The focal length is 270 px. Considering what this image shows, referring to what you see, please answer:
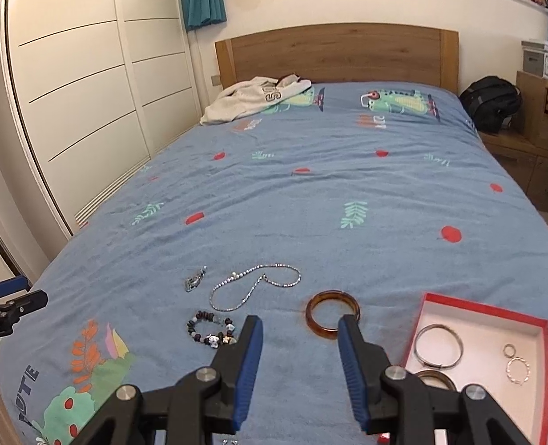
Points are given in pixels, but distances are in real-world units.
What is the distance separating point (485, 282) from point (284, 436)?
1.223 ft

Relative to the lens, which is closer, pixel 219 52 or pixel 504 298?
pixel 504 298

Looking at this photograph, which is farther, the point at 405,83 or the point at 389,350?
the point at 405,83

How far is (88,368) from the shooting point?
336 mm

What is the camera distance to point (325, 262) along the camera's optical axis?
1.437ft

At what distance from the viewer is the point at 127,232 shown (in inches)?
25.13

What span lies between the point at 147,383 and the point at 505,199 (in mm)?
858

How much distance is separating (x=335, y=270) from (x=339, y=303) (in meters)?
0.07

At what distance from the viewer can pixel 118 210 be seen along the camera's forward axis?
2.530 feet

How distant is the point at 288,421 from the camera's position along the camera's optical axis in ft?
0.81

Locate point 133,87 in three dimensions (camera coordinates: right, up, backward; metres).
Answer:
(-0.821, 0.791, -1.289)

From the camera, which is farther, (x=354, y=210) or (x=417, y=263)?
(x=354, y=210)

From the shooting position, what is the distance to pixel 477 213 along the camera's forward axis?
0.48 m

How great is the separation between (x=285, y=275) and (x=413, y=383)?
366 mm

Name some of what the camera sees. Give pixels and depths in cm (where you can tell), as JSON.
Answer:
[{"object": "red tray", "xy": [544, 378]}, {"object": "bedspread", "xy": [348, 183], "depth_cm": 64.0}, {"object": "amber-brown bangle", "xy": [333, 314]}]

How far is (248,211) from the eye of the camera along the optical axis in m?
0.60

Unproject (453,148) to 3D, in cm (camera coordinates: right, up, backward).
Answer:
(60.3, 27.3, -77.0)

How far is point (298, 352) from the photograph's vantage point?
12.40 inches
